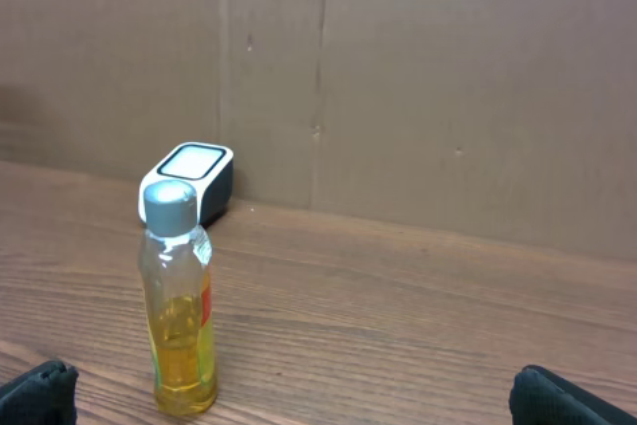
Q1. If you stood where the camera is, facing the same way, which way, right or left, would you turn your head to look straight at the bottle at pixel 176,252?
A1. Left.

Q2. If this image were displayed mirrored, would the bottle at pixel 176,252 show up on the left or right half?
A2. Right.

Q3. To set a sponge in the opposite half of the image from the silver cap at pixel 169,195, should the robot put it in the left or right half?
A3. Right.

